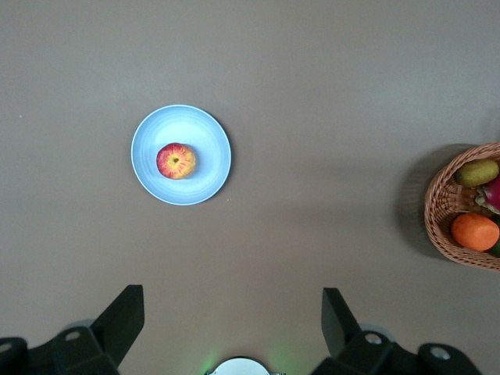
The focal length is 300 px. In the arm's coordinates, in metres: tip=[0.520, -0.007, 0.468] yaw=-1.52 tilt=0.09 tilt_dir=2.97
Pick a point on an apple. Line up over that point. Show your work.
Apple: pixel (176, 160)
Where the gripper would land: (252, 181)
Error right in the image ~ -0.137 m
Error up in the image ~ 0.050 m
Image right, in the arm's axes = (cos(yaw), sin(yaw)) = (cos(-1.52), sin(-1.52)) = (0.051, -0.999)
Image up, in the arm's axes = (-sin(yaw), cos(yaw)) = (0.999, 0.051)
Move = error right * image right + error up * image up = -0.137 * (0.051, -0.999) + 0.050 * (0.999, 0.051) = (0.043, 0.139) m
Goal = tip + move = (0.520, -0.007) + (0.043, 0.139) = (0.563, 0.132) m
Length of the move = sqrt(0.043**2 + 0.139**2) = 0.145 m
Already lined up (within 0.02 m)? 0.145 >= 0.02, so no
